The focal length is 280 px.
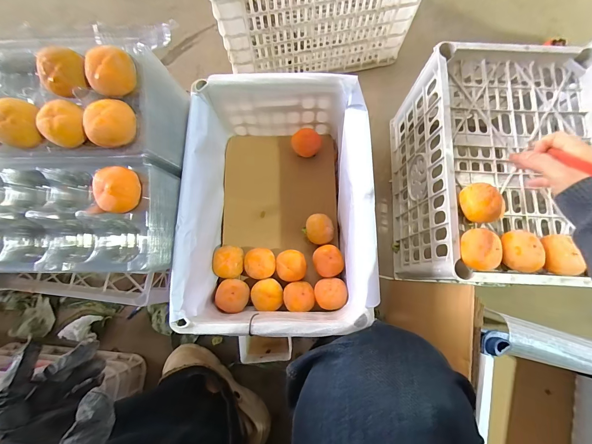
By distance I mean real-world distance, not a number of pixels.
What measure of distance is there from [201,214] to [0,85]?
0.949 feet

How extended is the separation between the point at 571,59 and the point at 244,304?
747 mm

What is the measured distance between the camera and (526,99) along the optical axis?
1.671 feet

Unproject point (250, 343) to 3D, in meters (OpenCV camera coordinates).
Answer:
(-0.092, 0.247, 0.567)

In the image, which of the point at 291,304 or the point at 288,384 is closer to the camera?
the point at 288,384

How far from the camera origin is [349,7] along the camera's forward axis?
0.600 metres

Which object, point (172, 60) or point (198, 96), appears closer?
point (198, 96)

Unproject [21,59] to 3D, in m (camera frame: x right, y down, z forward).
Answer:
(-0.355, -0.210, 0.360)

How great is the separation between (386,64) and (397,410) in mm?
836

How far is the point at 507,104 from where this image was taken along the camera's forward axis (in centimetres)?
50.5

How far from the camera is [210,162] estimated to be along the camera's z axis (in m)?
0.523

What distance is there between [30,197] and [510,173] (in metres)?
0.733

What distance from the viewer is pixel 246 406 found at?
0.551 meters

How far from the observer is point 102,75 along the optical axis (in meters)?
0.323

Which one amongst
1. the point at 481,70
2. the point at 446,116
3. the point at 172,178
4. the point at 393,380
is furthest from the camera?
the point at 481,70

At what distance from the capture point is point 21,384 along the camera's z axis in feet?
0.734

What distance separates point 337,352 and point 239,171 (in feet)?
1.614

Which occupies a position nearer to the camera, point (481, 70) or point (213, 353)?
point (481, 70)

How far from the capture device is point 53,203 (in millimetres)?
359

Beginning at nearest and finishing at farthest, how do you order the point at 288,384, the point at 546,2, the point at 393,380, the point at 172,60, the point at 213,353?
1. the point at 393,380
2. the point at 288,384
3. the point at 213,353
4. the point at 172,60
5. the point at 546,2

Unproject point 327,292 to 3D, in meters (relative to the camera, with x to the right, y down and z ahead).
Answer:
(0.057, 0.127, 0.502)

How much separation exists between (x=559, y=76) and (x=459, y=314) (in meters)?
0.495

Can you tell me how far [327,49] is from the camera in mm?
708
